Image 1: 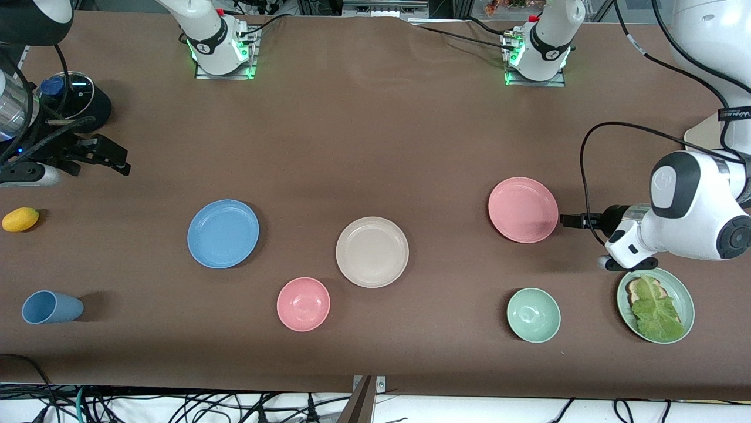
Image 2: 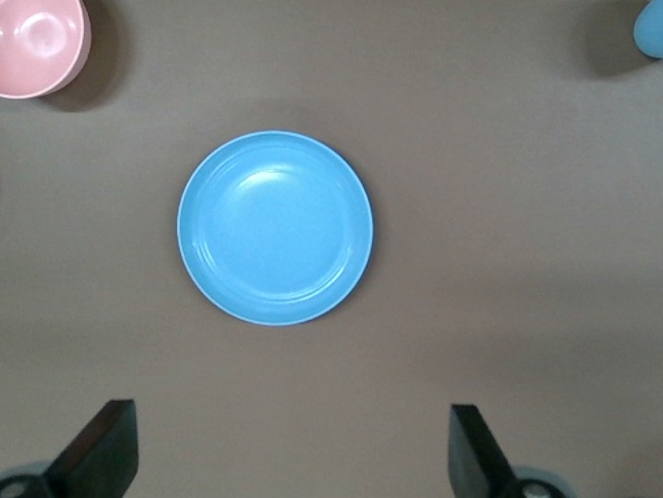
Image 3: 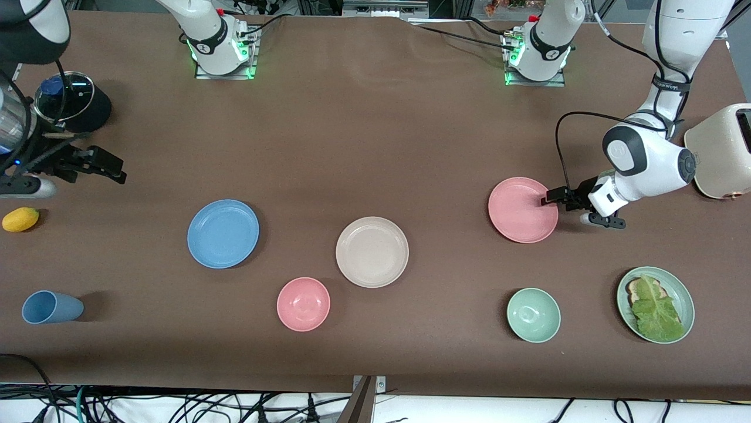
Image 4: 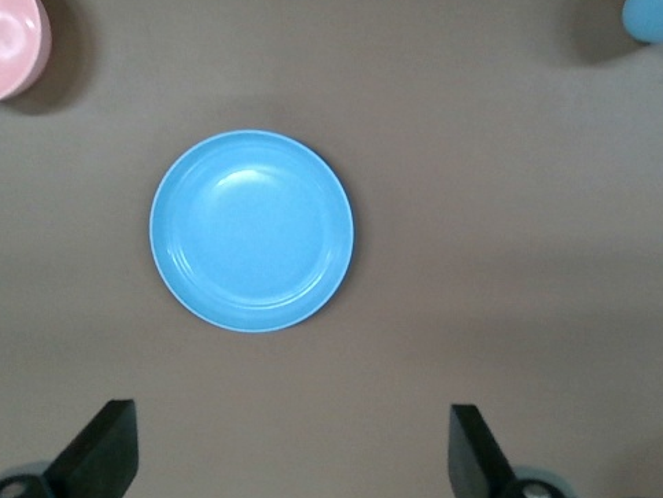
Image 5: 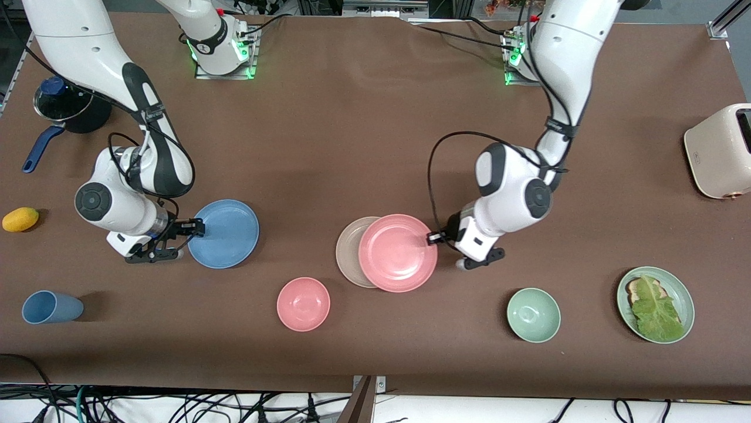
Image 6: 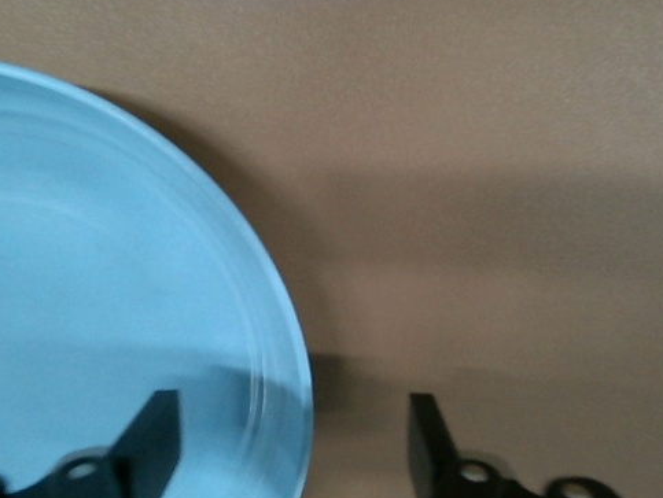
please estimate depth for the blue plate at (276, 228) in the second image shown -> 0.56 m
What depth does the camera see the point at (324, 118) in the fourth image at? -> 0.52 m
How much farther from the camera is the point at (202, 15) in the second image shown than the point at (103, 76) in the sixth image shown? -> 0.37 m
